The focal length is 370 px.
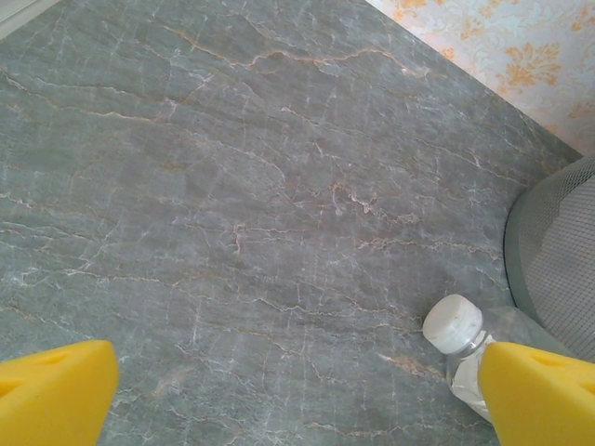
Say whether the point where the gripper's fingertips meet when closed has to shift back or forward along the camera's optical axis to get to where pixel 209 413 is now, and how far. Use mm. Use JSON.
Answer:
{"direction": "forward", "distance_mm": 129}

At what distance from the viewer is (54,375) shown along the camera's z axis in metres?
0.073

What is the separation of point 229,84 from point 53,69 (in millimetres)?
129

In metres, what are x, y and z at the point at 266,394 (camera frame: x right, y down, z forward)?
(-0.017, 0.110, 0.235)

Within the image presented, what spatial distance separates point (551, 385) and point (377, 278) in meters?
0.216

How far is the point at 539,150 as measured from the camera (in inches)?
15.15

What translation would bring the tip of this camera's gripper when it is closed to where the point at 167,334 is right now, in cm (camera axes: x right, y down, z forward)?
(-8.0, 3.6, 13.7)

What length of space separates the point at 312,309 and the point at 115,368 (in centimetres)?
17.8

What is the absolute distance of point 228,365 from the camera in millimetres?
235

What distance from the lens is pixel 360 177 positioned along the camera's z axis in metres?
0.310

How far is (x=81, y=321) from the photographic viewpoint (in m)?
0.220

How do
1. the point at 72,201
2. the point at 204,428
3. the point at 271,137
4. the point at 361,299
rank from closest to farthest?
the point at 204,428 → the point at 72,201 → the point at 361,299 → the point at 271,137

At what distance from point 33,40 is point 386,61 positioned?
30.4 cm

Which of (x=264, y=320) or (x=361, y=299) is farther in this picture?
(x=361, y=299)

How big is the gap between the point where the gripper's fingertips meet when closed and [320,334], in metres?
0.170

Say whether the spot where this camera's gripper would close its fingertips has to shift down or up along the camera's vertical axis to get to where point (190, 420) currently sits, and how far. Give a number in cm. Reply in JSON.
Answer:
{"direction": "down", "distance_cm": 8.4}

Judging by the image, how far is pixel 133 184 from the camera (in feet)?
0.840

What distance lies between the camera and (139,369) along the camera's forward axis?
0.723 feet

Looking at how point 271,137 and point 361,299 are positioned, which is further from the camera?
point 271,137

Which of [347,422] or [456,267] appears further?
[456,267]

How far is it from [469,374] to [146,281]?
0.744 ft

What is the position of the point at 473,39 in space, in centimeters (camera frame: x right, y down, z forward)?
(18.8, -19.2, 37.6)

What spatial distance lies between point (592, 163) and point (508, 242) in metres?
0.087

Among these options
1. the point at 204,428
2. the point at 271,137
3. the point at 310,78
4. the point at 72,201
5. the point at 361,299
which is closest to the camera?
the point at 204,428

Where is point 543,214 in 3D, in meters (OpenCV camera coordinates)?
(0.209, -0.008, 0.302)

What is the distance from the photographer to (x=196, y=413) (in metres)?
0.221

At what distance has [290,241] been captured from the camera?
0.899 ft
